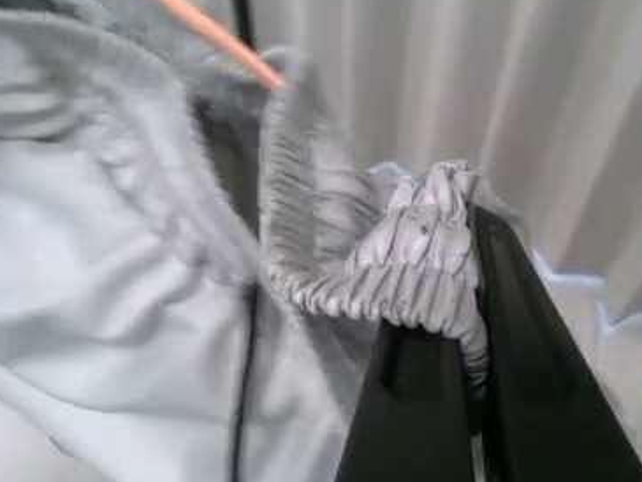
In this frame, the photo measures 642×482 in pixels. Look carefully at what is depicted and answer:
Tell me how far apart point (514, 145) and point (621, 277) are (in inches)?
15.83

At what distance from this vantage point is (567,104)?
1.105 m

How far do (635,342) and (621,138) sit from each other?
1.785 feet

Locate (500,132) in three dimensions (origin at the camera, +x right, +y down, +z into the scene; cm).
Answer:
(39.4, -24.1, 121.7)

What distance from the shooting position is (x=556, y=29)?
3.268 feet

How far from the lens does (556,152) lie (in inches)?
47.04

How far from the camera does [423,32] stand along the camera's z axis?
1.236m

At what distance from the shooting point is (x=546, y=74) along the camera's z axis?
1.072 metres

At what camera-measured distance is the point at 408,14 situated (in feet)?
4.062

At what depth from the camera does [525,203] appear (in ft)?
4.351

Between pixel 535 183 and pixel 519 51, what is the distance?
0.335 meters

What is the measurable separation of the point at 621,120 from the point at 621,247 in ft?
1.144

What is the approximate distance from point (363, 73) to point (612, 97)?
59.3cm

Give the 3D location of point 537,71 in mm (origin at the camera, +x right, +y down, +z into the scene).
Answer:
(424, -337, 1072)

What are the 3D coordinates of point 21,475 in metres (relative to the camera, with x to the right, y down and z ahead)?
(-0.566, 0.449, 1.179)

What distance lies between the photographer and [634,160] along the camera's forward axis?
3.377 ft

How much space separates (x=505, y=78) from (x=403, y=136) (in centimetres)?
38.8

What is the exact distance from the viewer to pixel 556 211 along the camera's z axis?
4.157ft
